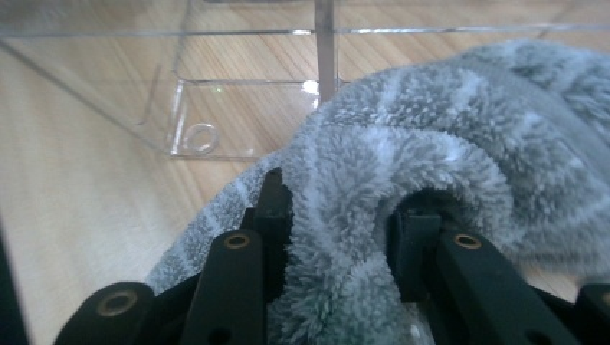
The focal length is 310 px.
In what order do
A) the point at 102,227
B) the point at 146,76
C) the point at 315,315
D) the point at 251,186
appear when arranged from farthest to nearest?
the point at 146,76
the point at 102,227
the point at 251,186
the point at 315,315

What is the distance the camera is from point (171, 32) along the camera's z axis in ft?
0.582

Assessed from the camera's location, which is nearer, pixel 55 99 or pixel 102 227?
pixel 102 227

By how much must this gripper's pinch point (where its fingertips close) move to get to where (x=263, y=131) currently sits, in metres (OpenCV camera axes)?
(-0.028, -0.026, 0.038)

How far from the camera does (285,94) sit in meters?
0.157

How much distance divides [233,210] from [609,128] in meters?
0.107

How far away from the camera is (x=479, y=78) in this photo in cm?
8.5

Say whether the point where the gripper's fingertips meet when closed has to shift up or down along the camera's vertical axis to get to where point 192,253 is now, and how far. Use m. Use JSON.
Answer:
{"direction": "down", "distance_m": 0.017}

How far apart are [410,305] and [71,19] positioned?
23.7 centimetres

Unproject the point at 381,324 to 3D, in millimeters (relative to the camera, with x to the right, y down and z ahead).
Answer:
(18, 36, 73)

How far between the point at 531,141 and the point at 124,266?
155 millimetres

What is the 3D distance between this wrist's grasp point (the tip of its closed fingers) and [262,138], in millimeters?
52

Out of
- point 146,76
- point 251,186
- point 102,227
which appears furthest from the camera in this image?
point 146,76

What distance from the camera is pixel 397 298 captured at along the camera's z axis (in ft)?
0.252

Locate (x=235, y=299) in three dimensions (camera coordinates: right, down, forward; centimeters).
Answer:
(-1.2, 2.2, 5.4)

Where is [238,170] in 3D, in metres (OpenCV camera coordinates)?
(-0.031, -0.001, 0.145)

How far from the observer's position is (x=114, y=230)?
5.55 inches

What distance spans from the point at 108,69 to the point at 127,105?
1.13 inches

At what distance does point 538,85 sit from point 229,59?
138 mm

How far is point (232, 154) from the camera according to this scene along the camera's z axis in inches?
5.83

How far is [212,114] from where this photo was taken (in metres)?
0.157

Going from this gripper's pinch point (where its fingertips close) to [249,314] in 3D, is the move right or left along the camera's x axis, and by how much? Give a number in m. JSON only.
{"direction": "left", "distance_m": 0.018}

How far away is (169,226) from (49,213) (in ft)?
0.200

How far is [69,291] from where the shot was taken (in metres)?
0.134

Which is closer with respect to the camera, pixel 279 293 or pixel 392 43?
pixel 279 293

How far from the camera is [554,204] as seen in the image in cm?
8.1

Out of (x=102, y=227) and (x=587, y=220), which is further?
(x=102, y=227)
